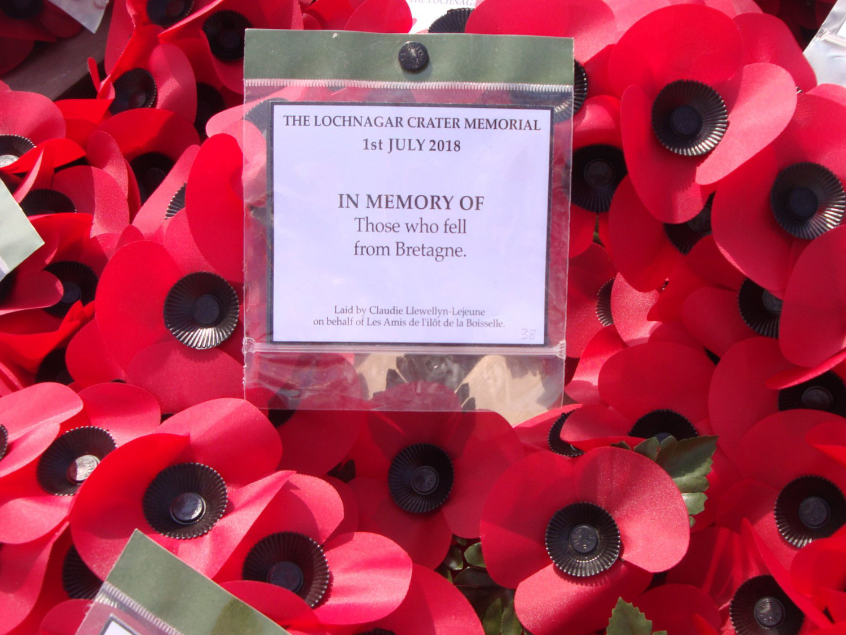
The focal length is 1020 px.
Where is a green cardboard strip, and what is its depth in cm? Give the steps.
Pixel: (386, 49)
Endpoints: (246, 54), (571, 62)
Apparent size = √((571 − 246)² + (62 − 54)²) = 325 px
Actual size ≈ 8.7 cm
Distance = focal length × actual size ÷ apparent size = 1020 × 8.7 ÷ 325 = 27.3 cm
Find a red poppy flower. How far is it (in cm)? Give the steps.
Pixel: (181, 299)
Endpoints: (163, 408), (211, 139)
Apparent size = √((211 − 163)² + (408 − 139)²) = 273 px
Actual size ≈ 7.7 cm
Distance = focal length × actual size ÷ apparent size = 1020 × 7.7 ÷ 273 = 28.8 cm
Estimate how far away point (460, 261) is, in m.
0.28
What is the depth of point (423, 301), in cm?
27.7
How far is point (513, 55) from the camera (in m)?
0.27
